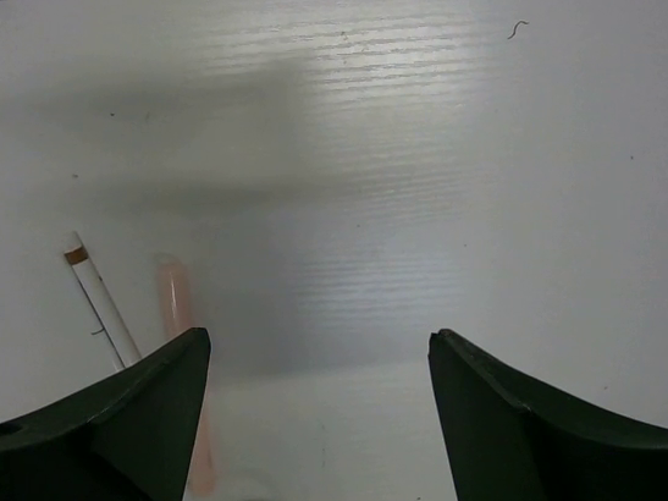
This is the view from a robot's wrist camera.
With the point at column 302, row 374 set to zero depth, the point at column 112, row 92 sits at -50mm.
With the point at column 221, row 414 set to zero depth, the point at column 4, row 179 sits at -47mm.
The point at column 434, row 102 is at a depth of 209mm.
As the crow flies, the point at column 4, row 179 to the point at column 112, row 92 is 61mm.
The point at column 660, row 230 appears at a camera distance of 239mm.
